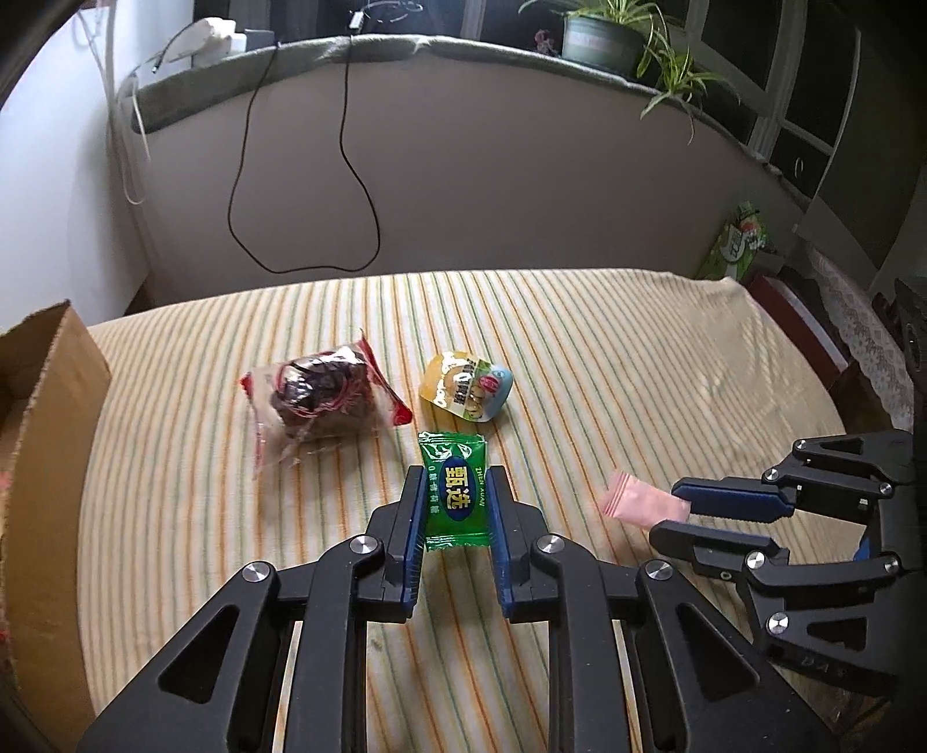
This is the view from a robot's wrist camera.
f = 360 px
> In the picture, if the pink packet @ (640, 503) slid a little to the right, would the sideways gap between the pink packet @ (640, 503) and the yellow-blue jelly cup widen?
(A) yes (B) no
A
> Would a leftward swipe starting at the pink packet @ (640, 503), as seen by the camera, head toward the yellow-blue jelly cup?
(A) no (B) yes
B
